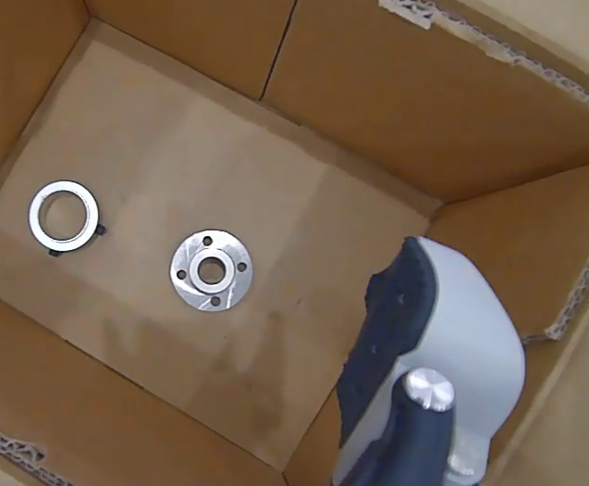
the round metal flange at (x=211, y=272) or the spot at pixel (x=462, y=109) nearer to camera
spot at pixel (x=462, y=109)
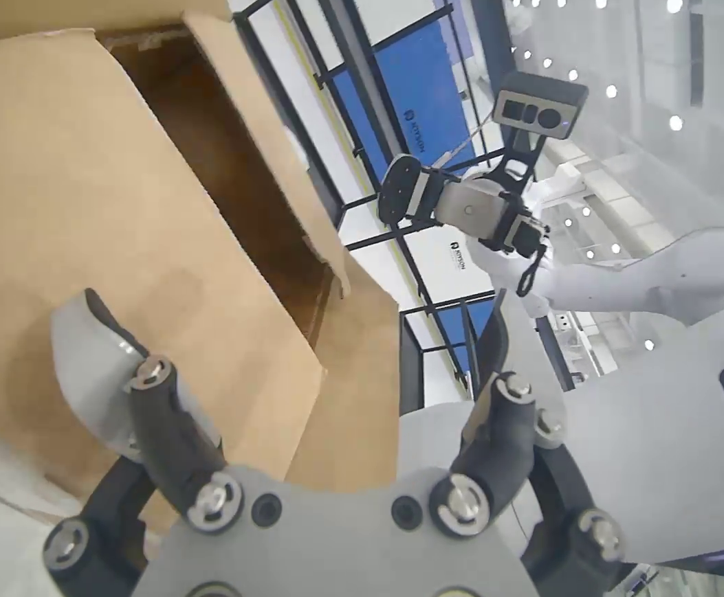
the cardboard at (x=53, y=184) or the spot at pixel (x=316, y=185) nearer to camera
cardboard at (x=53, y=184)
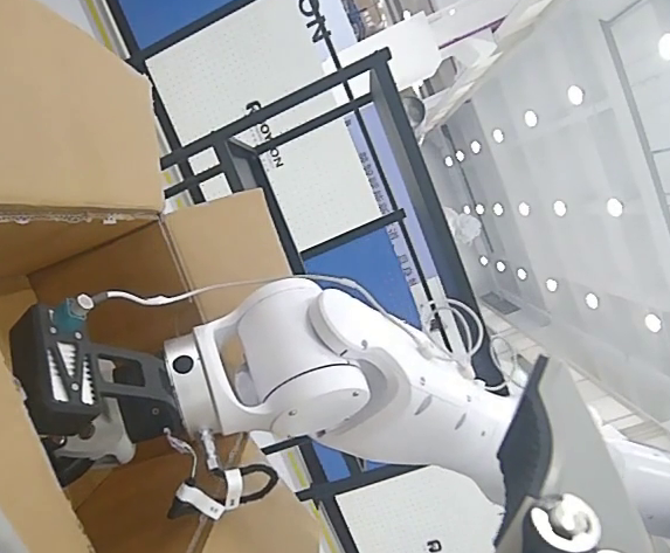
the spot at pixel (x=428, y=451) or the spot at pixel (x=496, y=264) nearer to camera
spot at pixel (x=428, y=451)
